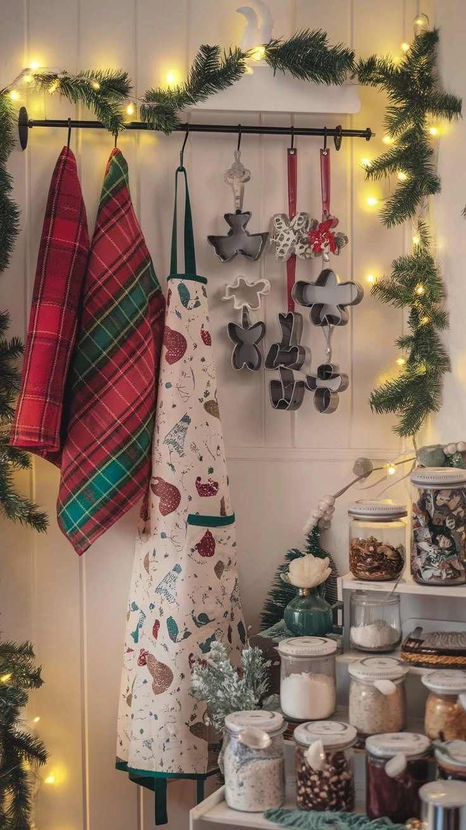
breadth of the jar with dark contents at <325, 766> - 0.2 feet.
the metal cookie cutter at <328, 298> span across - 0.3 feet.
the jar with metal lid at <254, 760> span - 0.4 feet.
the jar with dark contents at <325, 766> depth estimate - 4.7 feet.
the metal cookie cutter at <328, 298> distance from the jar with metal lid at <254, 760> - 2.3 feet.
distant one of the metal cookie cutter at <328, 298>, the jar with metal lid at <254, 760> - The metal cookie cutter.
